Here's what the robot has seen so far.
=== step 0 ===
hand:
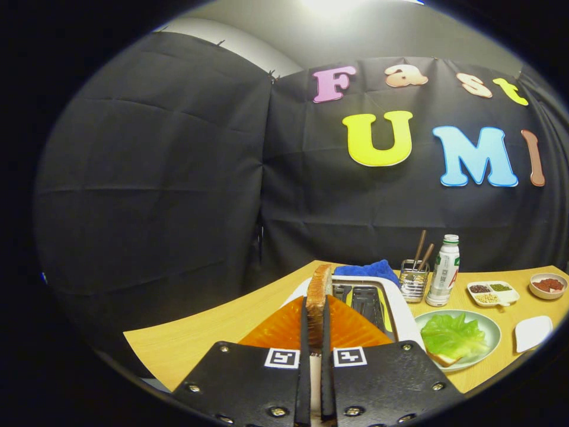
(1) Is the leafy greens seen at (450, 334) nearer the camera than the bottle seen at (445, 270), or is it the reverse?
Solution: Should be the leafy greens.
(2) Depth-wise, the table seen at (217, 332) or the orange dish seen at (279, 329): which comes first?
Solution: The orange dish is closer to the camera.
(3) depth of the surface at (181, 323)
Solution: It's 33.2 cm away.
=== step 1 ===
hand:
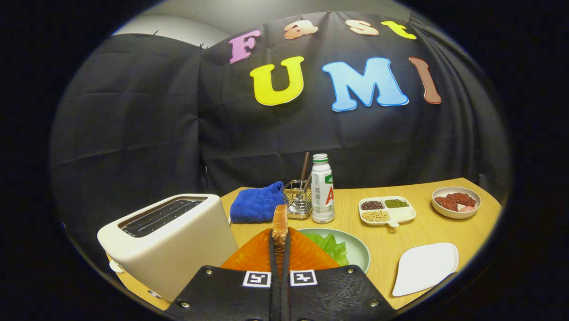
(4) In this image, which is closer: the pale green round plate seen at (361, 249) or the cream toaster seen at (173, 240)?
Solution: It's the cream toaster.
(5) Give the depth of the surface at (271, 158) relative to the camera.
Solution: Roughly 81.9 cm from the viewpoint.
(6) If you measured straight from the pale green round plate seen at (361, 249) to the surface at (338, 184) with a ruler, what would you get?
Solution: About 47.6 cm.
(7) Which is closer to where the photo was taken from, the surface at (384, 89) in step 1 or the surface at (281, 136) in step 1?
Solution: The surface at (384, 89) in step 1 is in front.
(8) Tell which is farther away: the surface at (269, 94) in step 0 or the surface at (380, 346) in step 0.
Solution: The surface at (269, 94) in step 0 is deeper.
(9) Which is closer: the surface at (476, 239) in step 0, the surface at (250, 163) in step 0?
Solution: The surface at (476, 239) in step 0 is closest.
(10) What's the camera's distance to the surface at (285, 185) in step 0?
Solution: Looks like 100.9 cm.
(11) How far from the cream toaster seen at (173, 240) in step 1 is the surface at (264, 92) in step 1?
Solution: Somewhere around 84.4 cm.
